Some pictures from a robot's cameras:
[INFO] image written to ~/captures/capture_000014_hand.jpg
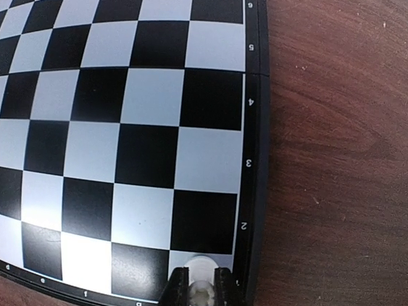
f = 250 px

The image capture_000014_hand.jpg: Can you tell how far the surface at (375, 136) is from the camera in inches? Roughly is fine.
5
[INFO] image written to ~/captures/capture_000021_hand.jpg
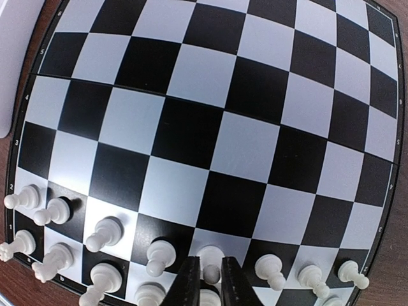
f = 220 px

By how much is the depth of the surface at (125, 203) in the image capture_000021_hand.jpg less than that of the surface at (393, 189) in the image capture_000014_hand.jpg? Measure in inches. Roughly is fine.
1
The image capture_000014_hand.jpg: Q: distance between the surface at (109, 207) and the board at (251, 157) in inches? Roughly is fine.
3
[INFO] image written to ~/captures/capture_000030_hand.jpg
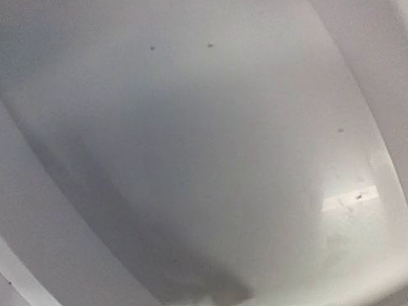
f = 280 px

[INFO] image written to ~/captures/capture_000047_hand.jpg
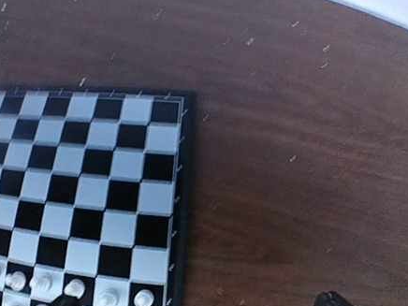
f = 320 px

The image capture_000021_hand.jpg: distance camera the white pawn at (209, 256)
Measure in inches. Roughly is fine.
4
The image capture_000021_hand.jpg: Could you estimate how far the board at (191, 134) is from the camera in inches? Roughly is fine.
4
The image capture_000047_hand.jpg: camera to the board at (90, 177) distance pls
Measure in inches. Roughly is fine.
12
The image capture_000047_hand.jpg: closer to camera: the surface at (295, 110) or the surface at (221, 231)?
surface at (221, 231)
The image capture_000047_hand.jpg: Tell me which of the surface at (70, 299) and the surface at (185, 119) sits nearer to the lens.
surface at (70, 299)
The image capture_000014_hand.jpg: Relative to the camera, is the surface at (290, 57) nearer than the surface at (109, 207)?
no
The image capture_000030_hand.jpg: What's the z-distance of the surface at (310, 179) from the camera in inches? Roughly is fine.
3
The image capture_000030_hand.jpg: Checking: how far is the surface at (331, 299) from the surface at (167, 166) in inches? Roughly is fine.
3
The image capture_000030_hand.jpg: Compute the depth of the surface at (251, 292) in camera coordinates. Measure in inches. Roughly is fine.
4
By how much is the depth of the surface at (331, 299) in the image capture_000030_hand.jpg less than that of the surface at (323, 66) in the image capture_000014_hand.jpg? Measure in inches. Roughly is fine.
2
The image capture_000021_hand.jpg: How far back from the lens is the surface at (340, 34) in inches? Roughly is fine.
5
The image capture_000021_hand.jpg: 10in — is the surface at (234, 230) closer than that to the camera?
yes
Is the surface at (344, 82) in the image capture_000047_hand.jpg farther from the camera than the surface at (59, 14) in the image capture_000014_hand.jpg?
yes
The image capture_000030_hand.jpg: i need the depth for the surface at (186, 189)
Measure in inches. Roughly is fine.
3
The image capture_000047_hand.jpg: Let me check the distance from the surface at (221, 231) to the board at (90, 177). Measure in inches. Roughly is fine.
6
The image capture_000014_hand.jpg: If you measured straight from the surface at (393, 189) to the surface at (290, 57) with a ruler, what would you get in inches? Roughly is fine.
5
